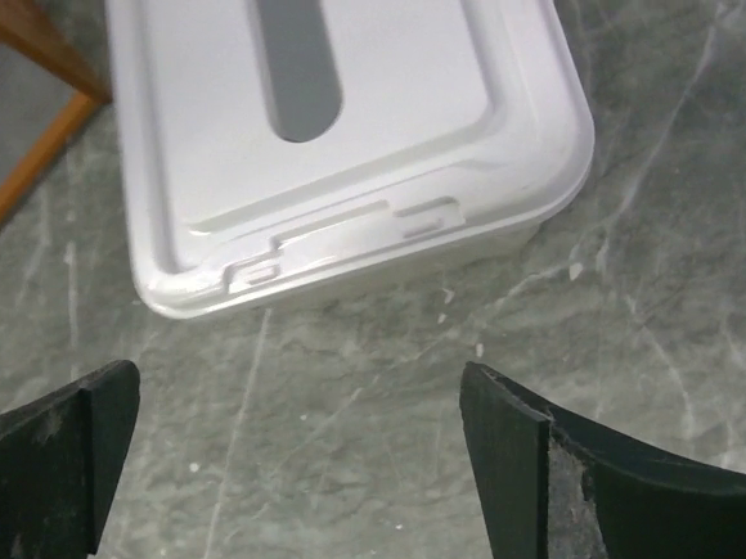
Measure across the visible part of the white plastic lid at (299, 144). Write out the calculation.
Physical size ≈ 21.5 cm
Endpoints: (124, 161), (589, 116)
Size in the image = √((589 − 124)² + (161 − 116)²) = 467 px
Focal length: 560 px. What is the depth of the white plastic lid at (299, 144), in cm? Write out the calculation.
Depth = focal length × physical size / size in the image = 560 × 21.5 / 467 = 25.8 cm
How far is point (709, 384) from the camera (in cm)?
30.5
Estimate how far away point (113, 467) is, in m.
0.142
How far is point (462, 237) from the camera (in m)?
0.221
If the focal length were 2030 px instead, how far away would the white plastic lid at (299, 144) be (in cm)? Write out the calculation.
Depth = focal length × physical size / size in the image = 2030 × 21.5 / 467 = 93.5 cm
